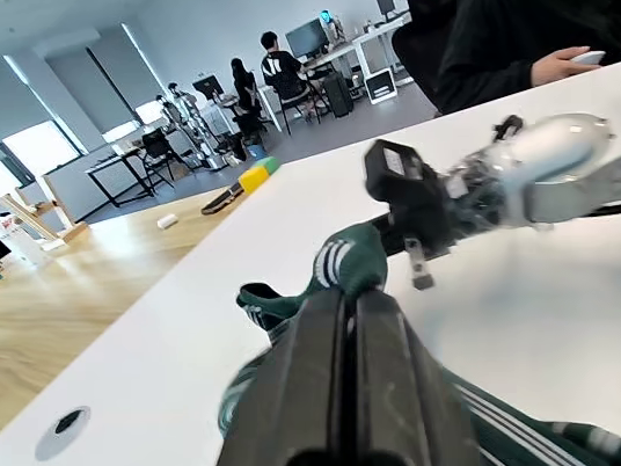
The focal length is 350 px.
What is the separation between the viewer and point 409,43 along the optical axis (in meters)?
0.971

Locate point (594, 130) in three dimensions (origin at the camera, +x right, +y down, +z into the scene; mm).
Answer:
(160, -58, 189)

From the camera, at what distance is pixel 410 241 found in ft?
0.758

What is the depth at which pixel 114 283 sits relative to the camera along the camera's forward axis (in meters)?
0.653

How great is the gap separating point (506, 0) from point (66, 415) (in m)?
1.068

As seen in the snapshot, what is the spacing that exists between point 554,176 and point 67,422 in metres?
0.473

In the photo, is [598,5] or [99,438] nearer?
[99,438]

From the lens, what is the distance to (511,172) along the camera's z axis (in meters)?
0.207

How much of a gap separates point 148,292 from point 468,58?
826mm

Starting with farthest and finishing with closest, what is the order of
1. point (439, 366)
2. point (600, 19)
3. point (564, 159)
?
point (600, 19) > point (564, 159) > point (439, 366)

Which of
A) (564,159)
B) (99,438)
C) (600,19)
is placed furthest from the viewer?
(600,19)

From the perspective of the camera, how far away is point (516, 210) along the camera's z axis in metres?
0.213

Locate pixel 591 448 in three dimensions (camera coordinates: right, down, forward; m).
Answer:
(0.135, 0.103, 0.150)

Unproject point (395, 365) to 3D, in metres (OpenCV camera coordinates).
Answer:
(0.015, 0.024, 0.060)

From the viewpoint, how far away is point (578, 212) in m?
0.203

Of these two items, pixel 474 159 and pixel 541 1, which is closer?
pixel 474 159

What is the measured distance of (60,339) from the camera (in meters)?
0.544

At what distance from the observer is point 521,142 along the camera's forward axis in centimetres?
21.2

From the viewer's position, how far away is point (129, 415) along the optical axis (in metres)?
0.328

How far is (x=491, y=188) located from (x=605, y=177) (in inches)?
2.29

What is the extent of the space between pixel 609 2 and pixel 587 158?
36.32 inches

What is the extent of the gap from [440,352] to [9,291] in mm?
1049

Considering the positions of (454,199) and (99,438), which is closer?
(454,199)
